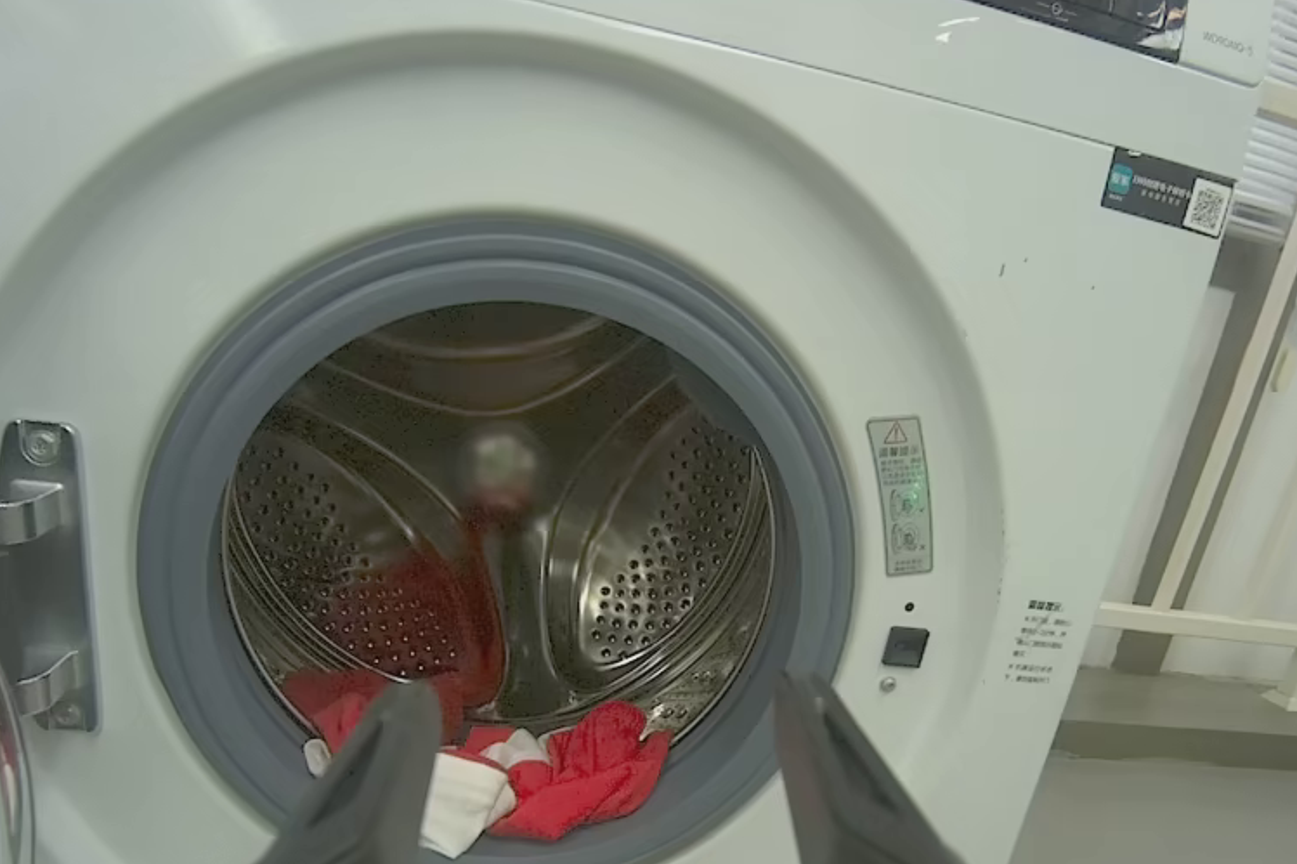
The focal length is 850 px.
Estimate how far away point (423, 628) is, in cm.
77.1
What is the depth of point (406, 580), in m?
0.744
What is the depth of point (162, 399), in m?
0.333
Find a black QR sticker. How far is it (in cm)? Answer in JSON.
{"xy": [1164, 196], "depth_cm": 35.6}
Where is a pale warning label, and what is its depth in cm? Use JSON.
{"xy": [897, 497], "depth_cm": 39.5}
